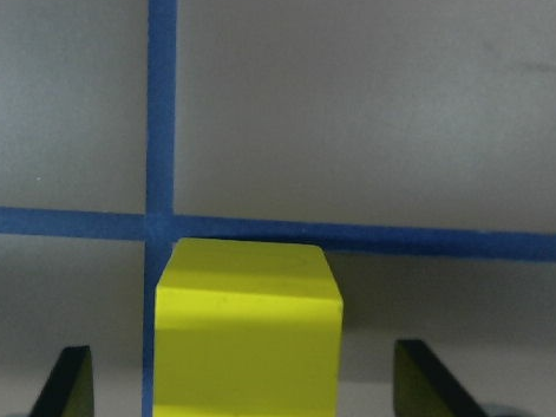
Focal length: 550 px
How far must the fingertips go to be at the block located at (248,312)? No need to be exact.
3 cm
